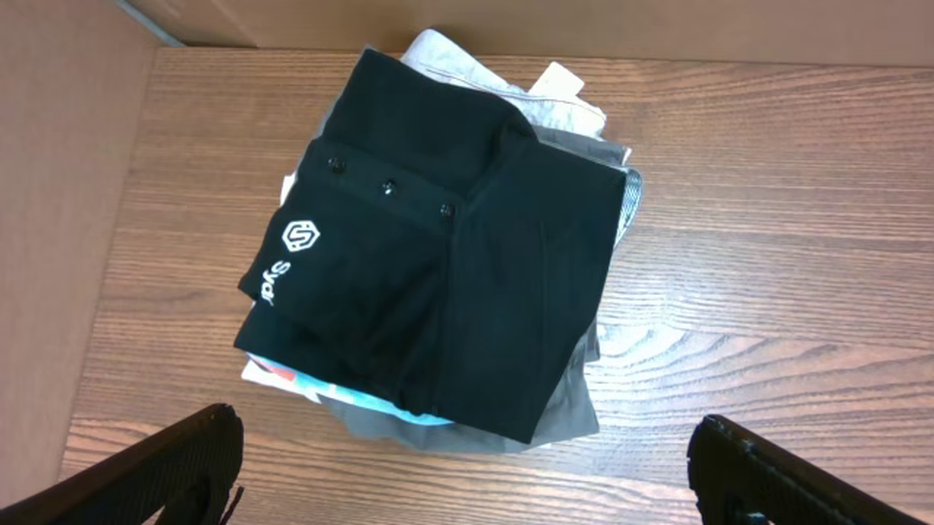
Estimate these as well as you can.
[request] Compute the distance from the fingertips to the black cloth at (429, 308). Tell me briefly.
[reply] Roughly 7.6 inches.
